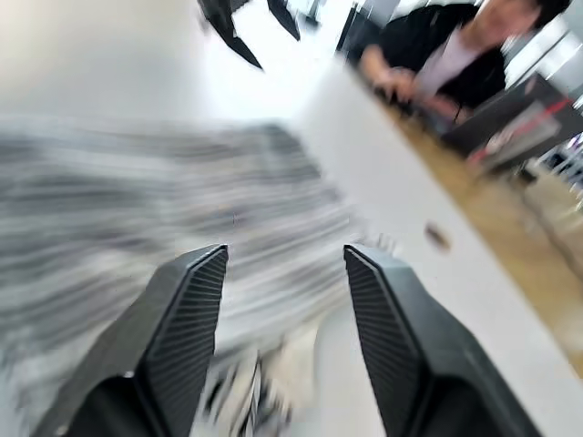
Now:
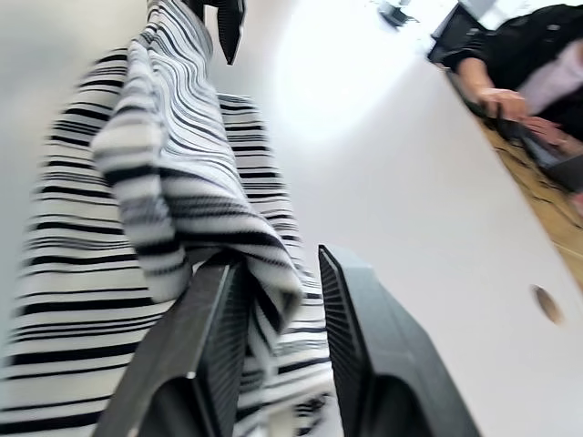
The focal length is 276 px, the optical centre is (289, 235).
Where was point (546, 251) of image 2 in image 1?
[438, 199]
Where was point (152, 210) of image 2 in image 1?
moved
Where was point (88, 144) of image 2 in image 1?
out of view
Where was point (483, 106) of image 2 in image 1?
[384, 91]
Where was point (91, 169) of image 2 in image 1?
out of view
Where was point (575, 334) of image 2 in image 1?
[464, 257]
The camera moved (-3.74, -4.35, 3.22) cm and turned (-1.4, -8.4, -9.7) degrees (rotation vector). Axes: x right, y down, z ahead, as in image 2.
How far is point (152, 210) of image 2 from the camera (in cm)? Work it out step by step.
In image 1: it moved, so can't triangulate
Depth by eye ≈ 7.0 cm
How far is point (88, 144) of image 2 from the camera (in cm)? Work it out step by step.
In image 1: out of view, so can't triangulate
Depth by eye ≈ 15.9 cm
